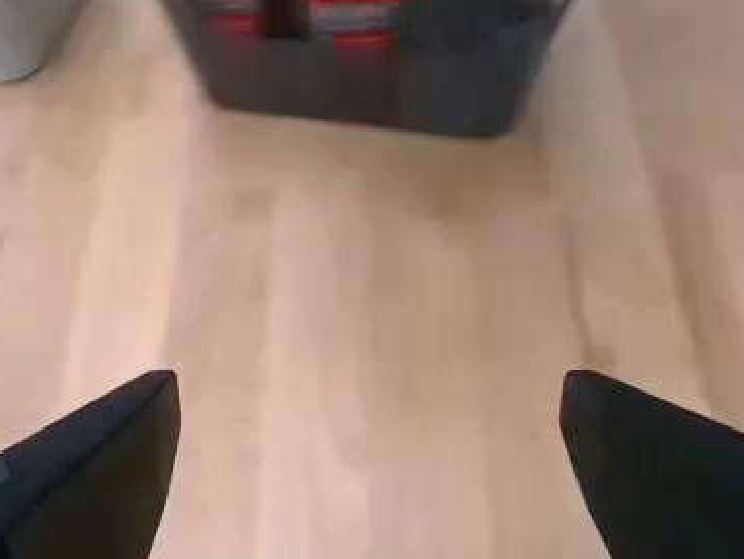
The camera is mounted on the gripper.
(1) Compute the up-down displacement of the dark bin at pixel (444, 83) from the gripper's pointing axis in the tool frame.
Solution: Estimate: 4.2 cm up.
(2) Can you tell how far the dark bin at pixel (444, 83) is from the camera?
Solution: The camera is 31.0 cm from the dark bin at pixel (444, 83).
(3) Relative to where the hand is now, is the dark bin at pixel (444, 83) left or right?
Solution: Hmm, right.
